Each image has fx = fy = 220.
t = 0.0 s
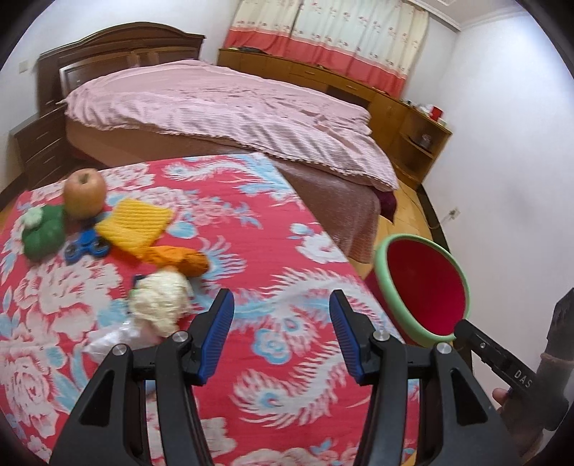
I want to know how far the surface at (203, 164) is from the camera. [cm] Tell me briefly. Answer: I'd say 36.5 centimeters.
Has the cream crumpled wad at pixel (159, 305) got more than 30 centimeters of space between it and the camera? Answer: no
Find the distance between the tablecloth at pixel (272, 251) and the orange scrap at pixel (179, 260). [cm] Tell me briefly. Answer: That's roughly 12.0 centimeters.
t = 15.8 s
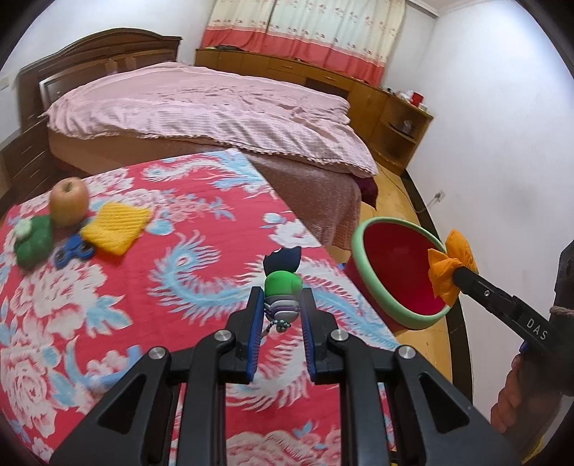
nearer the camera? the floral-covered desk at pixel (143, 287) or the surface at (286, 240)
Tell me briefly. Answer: The floral-covered desk at pixel (143, 287), it seems.
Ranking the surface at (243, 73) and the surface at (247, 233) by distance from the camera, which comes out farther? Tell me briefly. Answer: It would be the surface at (243, 73).
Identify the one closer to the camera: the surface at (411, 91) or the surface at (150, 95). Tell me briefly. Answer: The surface at (150, 95) sits closer.
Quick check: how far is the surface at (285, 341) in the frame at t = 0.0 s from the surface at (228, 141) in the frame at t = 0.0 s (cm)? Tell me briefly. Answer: roughly 66.2 centimeters
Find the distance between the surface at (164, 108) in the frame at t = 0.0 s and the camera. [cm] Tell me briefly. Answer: The depth is 71.9 centimeters.
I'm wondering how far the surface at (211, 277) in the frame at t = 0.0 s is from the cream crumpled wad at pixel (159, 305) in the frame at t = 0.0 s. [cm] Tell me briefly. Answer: My estimate is 8.8 centimeters.
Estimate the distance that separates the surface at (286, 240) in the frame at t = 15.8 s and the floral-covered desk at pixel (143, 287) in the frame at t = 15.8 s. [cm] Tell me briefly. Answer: Roughly 18.7 centimeters in a straight line.
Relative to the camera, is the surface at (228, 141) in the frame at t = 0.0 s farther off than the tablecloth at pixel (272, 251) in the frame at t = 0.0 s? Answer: yes
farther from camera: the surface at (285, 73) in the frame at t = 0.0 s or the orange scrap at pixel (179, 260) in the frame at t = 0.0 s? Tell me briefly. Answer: Probably the surface at (285, 73) in the frame at t = 0.0 s.
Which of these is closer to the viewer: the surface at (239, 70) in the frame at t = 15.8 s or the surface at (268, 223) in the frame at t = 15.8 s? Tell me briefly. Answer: the surface at (268, 223) in the frame at t = 15.8 s
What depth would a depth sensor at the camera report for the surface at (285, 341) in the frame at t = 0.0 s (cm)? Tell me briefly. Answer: It's 19.4 centimeters away.
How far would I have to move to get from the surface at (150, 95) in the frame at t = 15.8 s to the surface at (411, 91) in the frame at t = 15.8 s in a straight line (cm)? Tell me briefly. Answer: 276.6 centimeters or so.
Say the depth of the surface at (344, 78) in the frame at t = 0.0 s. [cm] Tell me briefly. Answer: 220.5 centimeters, roughly.
